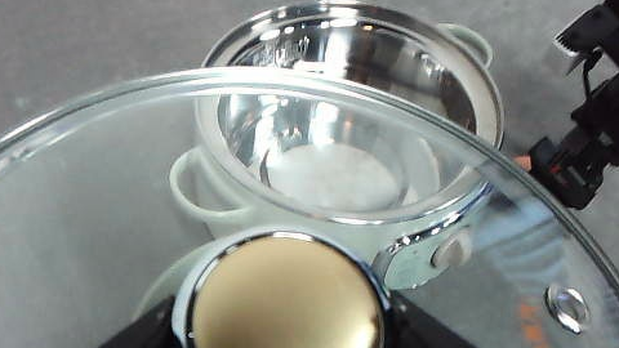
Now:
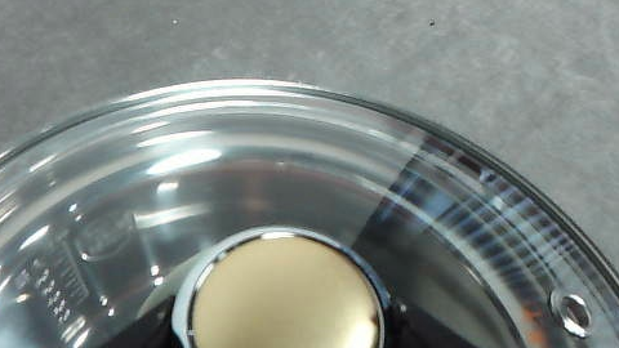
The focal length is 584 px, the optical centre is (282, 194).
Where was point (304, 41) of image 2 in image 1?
[414, 0]
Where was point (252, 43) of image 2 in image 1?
out of view
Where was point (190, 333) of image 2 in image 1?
moved
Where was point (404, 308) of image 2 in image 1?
on the gripper
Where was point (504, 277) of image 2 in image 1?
moved
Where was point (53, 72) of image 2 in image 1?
out of view
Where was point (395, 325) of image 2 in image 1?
on the gripper
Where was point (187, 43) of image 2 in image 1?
out of view
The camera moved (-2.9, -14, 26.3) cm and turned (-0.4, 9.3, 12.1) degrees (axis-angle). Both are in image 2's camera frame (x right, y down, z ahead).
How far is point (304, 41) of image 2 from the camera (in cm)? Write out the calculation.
Match in image 1: (414, 0)
Lens distortion: small
Corrected for the turn = (414, 0) rotated by (0.4, -9.3, -12.1) degrees = (275, -14)
Parallax in y = -14 − 41 = -55 px
Pixels from centre = -14 − 194 = -208 px
Depth = (focal length × move down − pixels from centre × move ahead) / parallax = (584 × (-14) − (-208) × 26.3) / (-55) = (-8176 − (-5470.4)) / (-55) = -2705.6 / (-55) = 49.2 cm
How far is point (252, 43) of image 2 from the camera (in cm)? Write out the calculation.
Match in image 1: out of view, so can't triangulate
Depth by eye ≈ 48.7 cm
